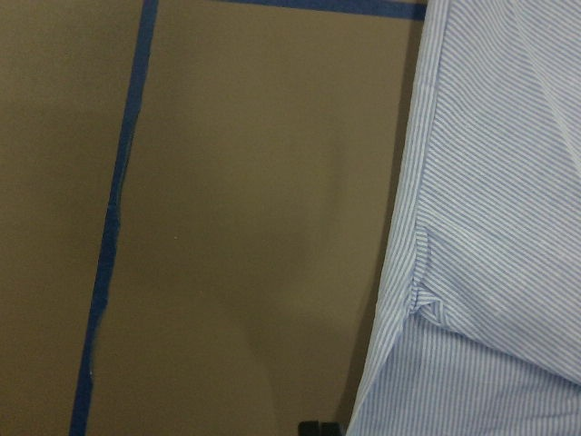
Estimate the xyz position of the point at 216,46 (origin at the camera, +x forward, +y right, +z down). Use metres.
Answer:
(0.251, -0.044, -0.103)

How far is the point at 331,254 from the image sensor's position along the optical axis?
23.7 cm

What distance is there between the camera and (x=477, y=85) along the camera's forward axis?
235 mm

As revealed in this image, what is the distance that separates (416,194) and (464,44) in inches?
3.54

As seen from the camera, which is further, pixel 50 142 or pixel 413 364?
pixel 50 142

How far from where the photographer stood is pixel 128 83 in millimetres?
255

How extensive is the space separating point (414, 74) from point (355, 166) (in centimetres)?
6.3

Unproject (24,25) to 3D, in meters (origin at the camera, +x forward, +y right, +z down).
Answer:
(0.264, -0.168, -0.123)

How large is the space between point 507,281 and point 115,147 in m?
0.234

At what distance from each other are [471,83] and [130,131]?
0.199 m

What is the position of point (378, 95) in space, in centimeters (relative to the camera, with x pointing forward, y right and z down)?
(24.1, 5.0, -7.1)

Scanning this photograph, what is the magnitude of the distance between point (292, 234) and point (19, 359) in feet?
0.582

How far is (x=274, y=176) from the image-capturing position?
24.3cm

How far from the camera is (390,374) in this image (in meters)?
0.227

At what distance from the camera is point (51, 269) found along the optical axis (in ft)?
0.822

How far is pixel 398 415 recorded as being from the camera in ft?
0.745

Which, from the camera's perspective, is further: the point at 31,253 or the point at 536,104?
the point at 31,253

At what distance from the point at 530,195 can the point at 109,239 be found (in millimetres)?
239

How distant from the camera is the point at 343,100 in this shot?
0.795 feet

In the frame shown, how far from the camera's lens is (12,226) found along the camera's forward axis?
0.255 m
